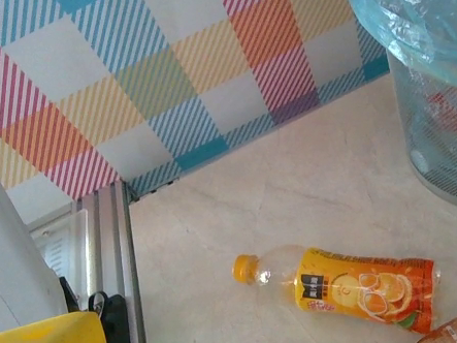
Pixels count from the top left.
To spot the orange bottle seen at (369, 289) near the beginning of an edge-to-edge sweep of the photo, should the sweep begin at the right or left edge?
right

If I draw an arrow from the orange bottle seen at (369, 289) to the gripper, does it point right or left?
left

